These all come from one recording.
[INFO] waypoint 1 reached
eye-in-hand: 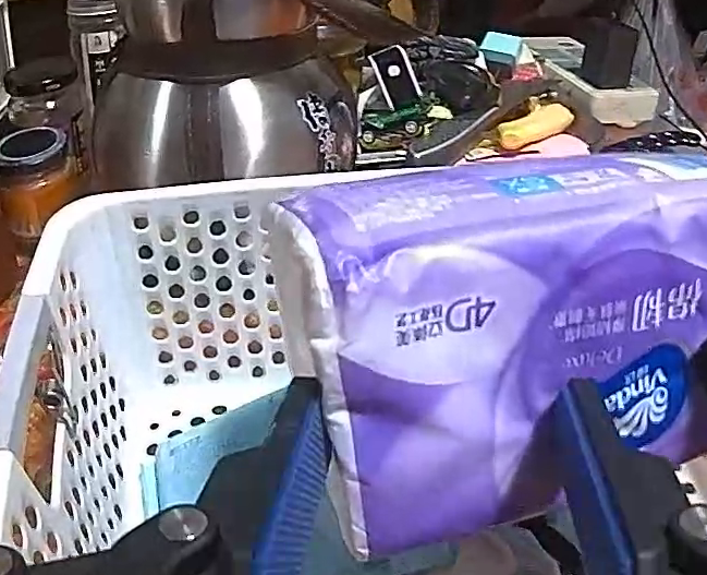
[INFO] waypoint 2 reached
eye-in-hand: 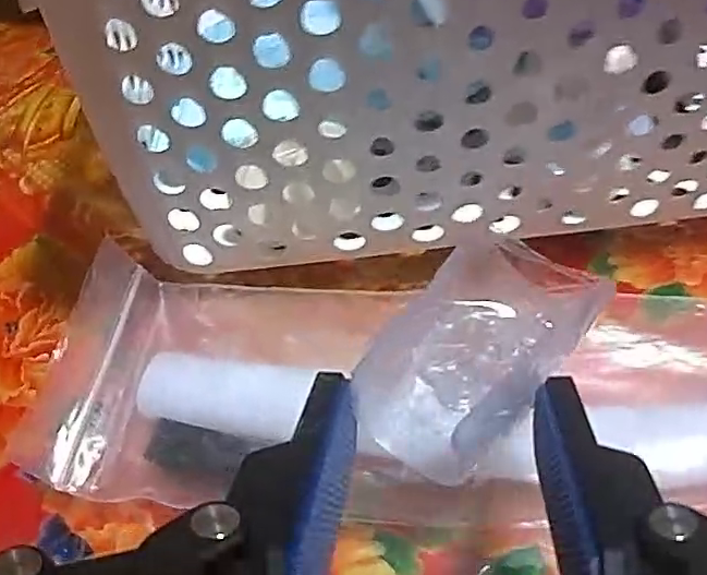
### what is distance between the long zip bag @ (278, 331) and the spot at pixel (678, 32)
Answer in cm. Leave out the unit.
12.9

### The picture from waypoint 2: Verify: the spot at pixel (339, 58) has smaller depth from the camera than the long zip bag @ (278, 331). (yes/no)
yes

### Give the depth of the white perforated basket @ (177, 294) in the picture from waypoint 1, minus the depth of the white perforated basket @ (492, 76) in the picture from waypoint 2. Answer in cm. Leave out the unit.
16.1

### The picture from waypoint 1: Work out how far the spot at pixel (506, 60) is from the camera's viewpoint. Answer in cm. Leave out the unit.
63.7

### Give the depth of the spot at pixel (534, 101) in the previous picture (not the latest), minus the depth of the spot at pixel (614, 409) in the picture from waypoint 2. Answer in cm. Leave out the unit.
43.9

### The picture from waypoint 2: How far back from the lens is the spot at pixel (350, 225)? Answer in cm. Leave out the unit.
18.7

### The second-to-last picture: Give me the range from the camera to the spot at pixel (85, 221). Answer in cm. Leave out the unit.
26.5

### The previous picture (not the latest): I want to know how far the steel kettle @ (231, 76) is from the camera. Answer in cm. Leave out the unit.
33.1

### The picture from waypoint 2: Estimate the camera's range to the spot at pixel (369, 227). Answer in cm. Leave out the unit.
18.8

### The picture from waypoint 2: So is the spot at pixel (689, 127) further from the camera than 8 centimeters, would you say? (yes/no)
yes

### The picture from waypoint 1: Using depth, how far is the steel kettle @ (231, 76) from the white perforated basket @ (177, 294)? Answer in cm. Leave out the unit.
11.5

